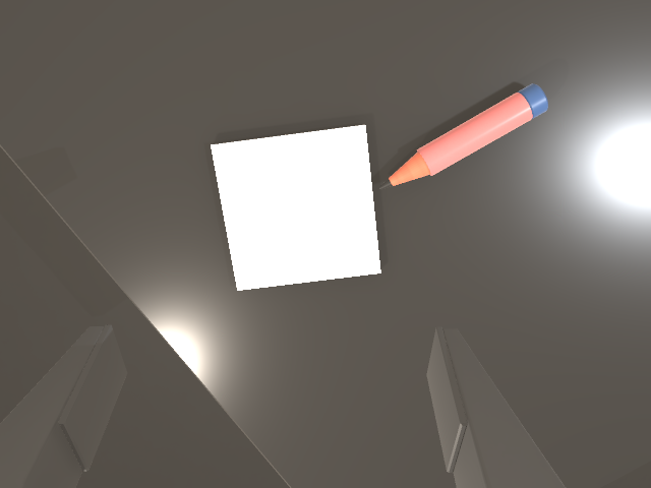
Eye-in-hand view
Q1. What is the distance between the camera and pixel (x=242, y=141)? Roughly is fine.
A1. It's about 0.30 meters away.

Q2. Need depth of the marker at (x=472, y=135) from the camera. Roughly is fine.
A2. Depth: 0.29 meters.

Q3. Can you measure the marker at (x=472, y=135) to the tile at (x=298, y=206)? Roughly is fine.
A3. Approximately 0.11 meters.

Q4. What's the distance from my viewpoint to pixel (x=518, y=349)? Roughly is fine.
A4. Pixel (x=518, y=349) sits about 0.34 meters away.

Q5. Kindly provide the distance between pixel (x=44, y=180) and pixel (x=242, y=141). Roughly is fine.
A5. Roughly 0.13 meters in a straight line.

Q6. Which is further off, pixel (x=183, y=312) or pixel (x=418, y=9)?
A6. Pixel (x=183, y=312), it's more distant.

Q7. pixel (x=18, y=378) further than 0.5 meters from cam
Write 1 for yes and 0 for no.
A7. 1

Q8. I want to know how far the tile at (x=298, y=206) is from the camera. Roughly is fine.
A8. Close to 0.31 meters.

